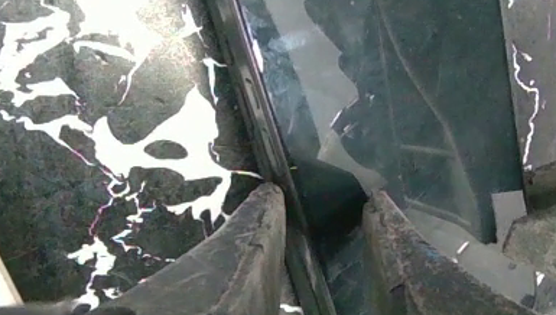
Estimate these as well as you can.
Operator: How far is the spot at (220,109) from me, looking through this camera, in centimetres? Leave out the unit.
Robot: 14.7
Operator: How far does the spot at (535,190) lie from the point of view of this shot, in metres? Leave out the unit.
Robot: 0.190
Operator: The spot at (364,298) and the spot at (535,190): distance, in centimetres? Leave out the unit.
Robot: 6.7
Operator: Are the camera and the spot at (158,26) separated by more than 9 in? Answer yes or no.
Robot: no
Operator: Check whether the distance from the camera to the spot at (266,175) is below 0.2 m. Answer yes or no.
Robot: yes
